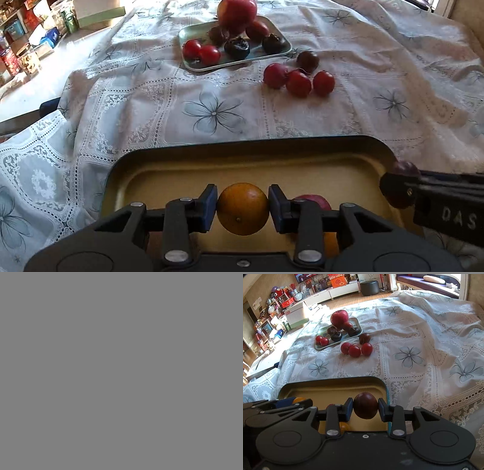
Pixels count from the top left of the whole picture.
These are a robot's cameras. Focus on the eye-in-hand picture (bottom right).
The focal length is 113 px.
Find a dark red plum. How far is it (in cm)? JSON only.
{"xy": [365, 405], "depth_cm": 12.1}
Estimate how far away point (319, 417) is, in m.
0.08
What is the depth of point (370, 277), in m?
1.93
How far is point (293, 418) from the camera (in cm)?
6.3
